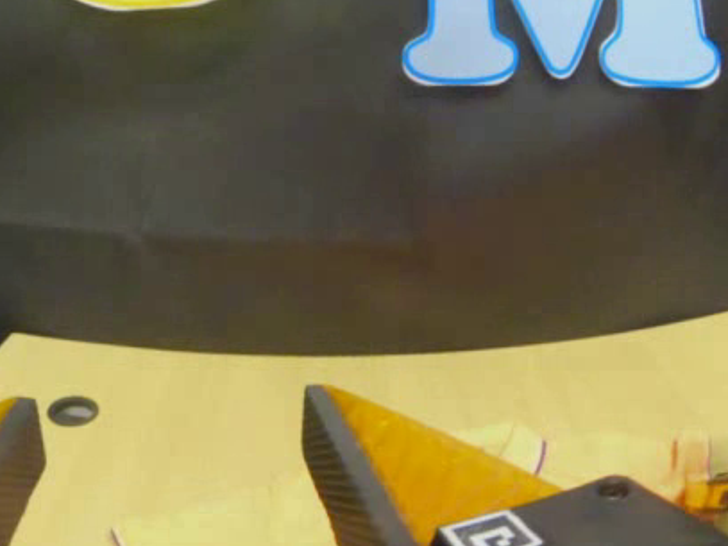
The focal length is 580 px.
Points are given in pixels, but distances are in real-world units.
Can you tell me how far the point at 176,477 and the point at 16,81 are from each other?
0.552 meters

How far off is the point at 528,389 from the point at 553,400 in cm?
3.9

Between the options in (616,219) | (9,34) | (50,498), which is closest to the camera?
(50,498)

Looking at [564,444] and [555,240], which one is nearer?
[564,444]

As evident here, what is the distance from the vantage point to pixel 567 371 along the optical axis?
733 mm

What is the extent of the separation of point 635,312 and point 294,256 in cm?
51.3

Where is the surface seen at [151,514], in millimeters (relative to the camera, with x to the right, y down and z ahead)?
(-173, 273, 482)

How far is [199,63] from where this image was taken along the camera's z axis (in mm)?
573

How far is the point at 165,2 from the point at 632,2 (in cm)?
56.6

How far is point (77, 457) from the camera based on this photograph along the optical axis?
1.739ft

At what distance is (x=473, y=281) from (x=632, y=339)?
0.973ft

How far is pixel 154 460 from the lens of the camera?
551 mm

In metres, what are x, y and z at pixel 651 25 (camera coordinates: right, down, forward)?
(0.383, -0.295, 0.587)

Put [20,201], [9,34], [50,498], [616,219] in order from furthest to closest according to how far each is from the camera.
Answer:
[616,219] → [20,201] → [9,34] → [50,498]

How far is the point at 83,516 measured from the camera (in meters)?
0.459

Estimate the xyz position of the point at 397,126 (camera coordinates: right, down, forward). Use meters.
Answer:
(0.043, -0.182, 0.628)

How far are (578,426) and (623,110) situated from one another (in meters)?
0.415

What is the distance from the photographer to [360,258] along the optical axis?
689 mm

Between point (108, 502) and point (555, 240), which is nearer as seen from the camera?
point (108, 502)

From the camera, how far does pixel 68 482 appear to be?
1.622 feet

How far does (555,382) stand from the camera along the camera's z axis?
0.714 metres

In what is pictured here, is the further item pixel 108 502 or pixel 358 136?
pixel 358 136

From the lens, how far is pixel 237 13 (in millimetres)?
556
